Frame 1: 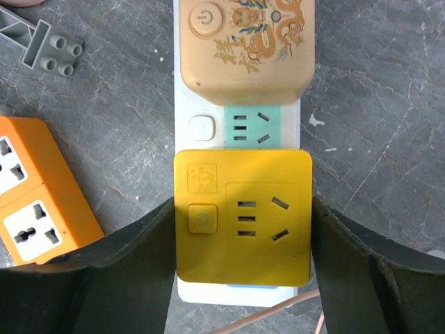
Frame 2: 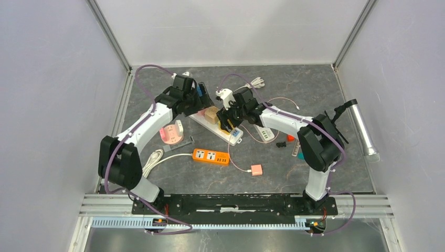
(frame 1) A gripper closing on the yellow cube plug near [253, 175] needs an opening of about 57mm.
